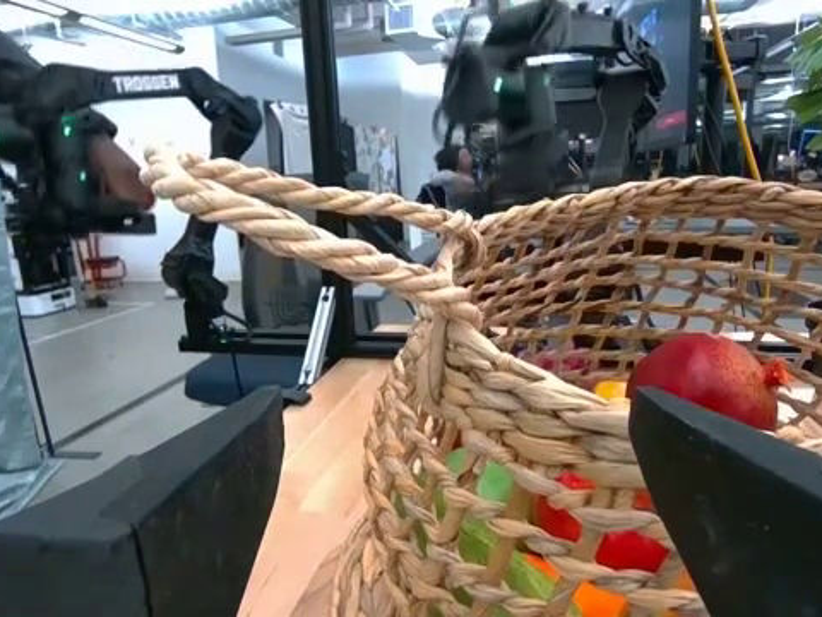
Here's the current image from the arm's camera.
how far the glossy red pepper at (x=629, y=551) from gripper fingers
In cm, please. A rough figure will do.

9cm

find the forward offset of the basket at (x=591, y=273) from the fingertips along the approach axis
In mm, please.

279mm

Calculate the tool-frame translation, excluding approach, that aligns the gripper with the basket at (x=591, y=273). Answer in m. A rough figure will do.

right by 0.11m, down by 0.06m

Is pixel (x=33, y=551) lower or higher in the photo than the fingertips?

lower

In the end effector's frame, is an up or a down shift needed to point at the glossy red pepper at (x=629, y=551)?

down

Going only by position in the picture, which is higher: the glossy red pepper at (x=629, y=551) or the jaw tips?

the jaw tips

